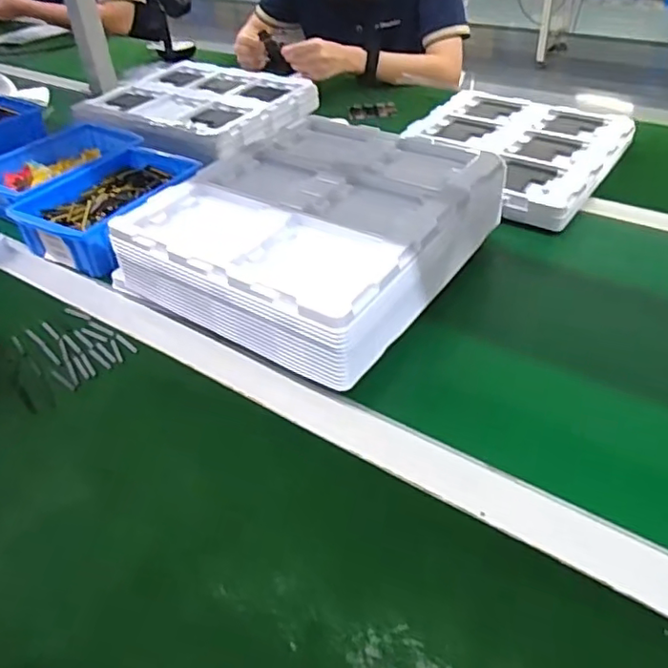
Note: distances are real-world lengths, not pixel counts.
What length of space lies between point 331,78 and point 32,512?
2.693ft

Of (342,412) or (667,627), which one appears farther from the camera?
(342,412)

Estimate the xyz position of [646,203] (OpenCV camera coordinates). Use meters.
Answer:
(0.384, -0.163, 0.714)

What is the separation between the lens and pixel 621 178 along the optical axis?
0.76 metres

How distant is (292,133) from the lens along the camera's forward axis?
690mm

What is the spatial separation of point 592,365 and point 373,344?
0.776 ft

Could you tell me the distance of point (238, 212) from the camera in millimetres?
563

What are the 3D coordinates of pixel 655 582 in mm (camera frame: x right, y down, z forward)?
(199, 151, 386)

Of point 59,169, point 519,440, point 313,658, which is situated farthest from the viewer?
point 59,169

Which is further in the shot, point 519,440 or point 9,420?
point 519,440

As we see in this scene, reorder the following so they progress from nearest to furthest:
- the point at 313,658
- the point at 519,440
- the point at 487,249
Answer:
the point at 313,658 < the point at 519,440 < the point at 487,249

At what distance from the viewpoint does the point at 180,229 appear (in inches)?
21.68

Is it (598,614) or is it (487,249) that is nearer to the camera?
(598,614)

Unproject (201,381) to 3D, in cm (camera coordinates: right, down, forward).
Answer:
(-11.7, 3.9, 53.3)

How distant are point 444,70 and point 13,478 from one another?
36.55 inches

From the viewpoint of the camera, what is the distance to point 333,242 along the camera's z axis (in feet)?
1.68

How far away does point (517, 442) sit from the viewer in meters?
0.59

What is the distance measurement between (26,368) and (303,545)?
305 mm

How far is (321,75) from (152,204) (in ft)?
1.73

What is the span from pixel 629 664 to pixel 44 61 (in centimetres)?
145.4

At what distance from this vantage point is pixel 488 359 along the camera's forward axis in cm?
60.9

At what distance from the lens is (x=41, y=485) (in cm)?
45.8

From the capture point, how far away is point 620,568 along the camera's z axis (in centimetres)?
39.3
